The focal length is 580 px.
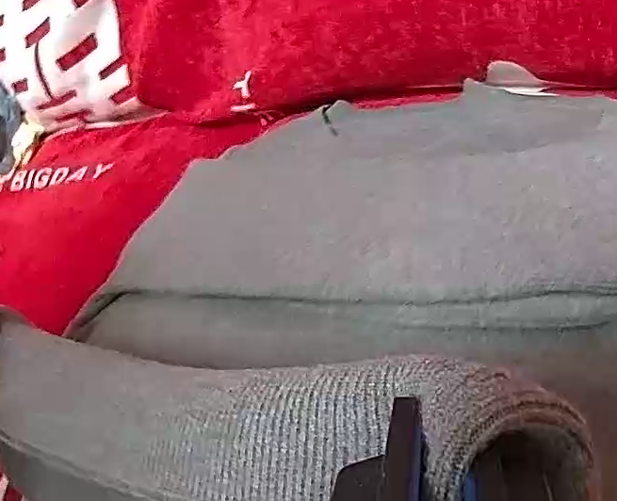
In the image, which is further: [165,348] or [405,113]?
[405,113]

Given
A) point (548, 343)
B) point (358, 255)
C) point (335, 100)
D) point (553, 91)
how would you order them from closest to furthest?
point (548, 343) → point (358, 255) → point (553, 91) → point (335, 100)

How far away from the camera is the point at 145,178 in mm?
586

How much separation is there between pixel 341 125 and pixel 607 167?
0.222m

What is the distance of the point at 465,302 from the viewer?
0.256 m

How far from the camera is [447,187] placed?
0.316 meters

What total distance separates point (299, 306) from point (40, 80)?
0.585 metres

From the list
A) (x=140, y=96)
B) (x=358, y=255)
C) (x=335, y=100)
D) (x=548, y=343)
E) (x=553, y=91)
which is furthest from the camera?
(x=140, y=96)

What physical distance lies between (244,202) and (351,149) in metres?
0.084

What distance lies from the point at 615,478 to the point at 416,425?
132 mm

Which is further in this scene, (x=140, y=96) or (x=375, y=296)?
(x=140, y=96)

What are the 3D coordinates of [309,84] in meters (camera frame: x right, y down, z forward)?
(-0.003, -0.140, 0.484)

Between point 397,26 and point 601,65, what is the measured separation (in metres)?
0.146

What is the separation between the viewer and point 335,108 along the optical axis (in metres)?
0.477

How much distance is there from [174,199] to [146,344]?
14.7 centimetres

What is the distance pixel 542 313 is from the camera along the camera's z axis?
23.4 cm

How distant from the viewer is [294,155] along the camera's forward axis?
1.431 feet

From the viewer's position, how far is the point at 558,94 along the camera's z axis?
0.377m

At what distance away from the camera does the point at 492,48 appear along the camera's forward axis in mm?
374

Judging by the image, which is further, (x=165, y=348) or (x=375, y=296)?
(x=165, y=348)

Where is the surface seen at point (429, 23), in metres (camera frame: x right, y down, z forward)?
(0.079, -0.160, 0.380)

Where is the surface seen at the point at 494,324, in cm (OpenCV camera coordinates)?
(8.2, 3.3, 24.8)

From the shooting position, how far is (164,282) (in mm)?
387
